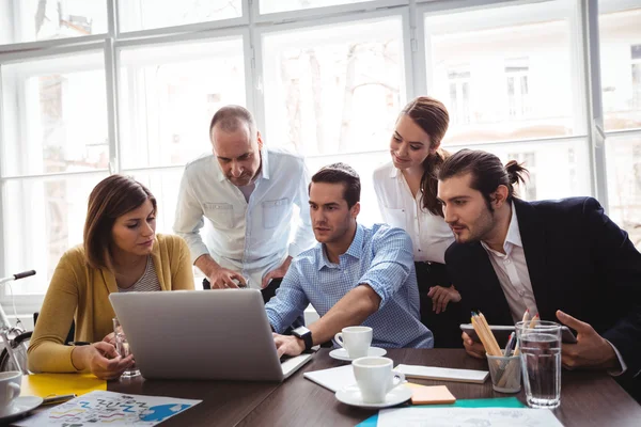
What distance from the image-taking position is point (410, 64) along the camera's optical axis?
118 inches

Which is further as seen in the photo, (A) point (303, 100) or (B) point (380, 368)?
(A) point (303, 100)

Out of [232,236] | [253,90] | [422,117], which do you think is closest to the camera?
[422,117]

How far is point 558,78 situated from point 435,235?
1.30m

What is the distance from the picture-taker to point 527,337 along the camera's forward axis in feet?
3.65

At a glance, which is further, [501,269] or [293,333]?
[501,269]

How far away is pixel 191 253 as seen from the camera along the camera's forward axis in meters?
2.61

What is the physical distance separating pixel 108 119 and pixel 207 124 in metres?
0.60

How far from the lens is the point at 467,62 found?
3090 mm

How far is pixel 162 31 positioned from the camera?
333 centimetres

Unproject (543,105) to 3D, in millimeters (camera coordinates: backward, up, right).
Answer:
(-2979, 584, 1200)

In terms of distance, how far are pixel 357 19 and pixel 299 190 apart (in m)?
1.08

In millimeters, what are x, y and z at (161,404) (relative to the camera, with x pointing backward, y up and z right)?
(-1173, -405, -337)

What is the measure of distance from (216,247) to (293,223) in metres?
0.45

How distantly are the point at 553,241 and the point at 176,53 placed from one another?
264cm

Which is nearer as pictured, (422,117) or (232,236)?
(422,117)

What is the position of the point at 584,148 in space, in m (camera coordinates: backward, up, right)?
(-2.89, 0.34, 1.38)

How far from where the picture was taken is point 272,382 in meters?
1.29

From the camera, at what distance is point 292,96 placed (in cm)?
327

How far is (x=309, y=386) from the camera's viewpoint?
4.04 ft

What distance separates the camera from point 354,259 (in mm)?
1976

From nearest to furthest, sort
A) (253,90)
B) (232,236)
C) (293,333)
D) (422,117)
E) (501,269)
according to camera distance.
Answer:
(293,333) < (501,269) < (422,117) < (232,236) < (253,90)

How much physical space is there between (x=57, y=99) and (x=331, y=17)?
1.98m
